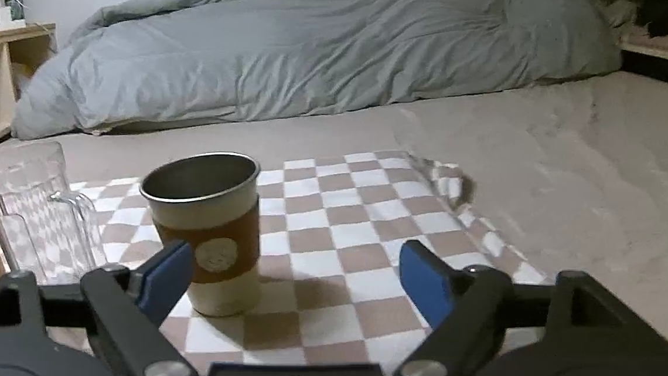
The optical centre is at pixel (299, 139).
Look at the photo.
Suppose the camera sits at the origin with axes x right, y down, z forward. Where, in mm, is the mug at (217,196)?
(-51, 35, 264)
